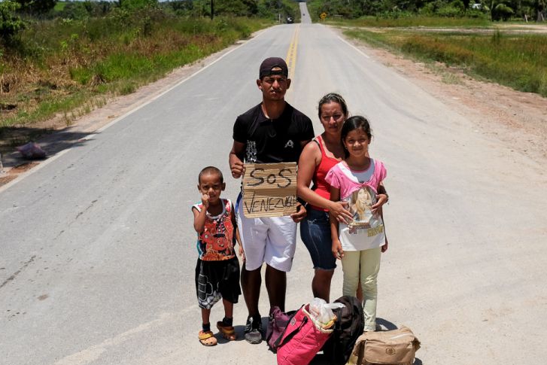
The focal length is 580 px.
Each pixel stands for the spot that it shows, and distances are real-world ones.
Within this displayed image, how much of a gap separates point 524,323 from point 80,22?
29.0 metres

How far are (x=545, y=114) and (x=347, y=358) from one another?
37.7 ft

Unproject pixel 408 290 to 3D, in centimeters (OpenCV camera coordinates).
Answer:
(114, 91, 491)

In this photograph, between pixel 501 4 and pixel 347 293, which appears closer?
pixel 347 293

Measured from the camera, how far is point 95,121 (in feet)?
43.2

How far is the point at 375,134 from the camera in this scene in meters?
10.9

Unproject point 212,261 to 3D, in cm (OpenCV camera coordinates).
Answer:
(-42, 55, 406)

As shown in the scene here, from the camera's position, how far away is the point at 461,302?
4630mm

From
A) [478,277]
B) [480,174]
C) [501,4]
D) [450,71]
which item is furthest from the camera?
[501,4]

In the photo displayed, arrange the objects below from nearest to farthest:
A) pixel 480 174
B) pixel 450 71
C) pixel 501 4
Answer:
pixel 480 174, pixel 450 71, pixel 501 4

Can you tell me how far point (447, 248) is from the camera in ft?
18.9

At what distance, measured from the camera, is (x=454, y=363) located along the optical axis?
3786 millimetres

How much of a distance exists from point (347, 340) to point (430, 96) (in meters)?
12.7

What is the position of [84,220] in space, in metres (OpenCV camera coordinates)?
(-2.20, 0.44, 6.81)

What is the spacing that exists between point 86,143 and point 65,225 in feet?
15.0

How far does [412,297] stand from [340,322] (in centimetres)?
123

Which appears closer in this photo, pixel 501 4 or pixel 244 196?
pixel 244 196

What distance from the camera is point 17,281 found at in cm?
530

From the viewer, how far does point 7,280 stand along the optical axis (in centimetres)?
533

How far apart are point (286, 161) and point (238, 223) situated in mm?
575

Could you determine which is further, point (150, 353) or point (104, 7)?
point (104, 7)

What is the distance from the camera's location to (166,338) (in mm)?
4261

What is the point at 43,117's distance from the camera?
13829 mm
